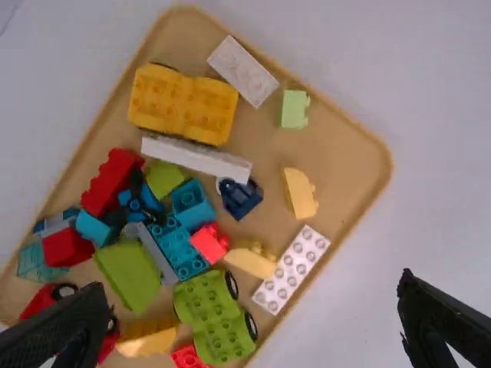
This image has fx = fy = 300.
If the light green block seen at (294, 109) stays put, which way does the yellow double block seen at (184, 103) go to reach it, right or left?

Right

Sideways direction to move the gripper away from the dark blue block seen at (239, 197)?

Right

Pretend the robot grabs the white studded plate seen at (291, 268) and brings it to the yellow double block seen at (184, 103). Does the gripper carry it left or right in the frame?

Left

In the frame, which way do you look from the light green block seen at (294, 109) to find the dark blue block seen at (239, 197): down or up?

Down

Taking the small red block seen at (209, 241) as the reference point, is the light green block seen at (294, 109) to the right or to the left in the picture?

Right

